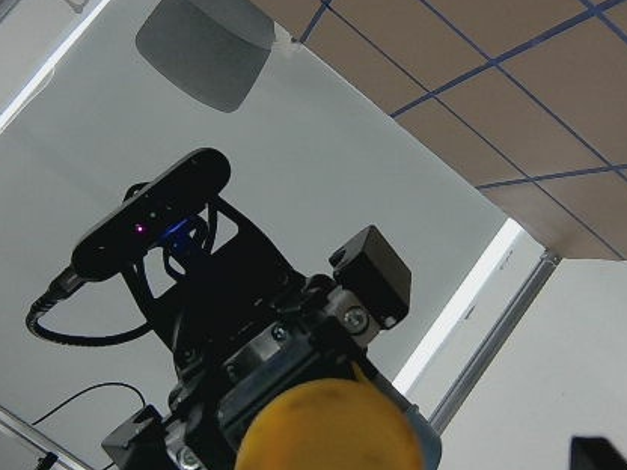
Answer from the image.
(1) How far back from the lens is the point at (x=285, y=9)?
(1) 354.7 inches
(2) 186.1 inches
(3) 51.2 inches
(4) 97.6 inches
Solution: (3) 51.2 inches
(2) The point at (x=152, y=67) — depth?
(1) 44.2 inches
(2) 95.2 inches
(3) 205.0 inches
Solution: (2) 95.2 inches
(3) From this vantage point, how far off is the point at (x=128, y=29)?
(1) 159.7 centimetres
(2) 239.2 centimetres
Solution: (2) 239.2 centimetres
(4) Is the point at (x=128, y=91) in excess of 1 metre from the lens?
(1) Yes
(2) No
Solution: (1) Yes
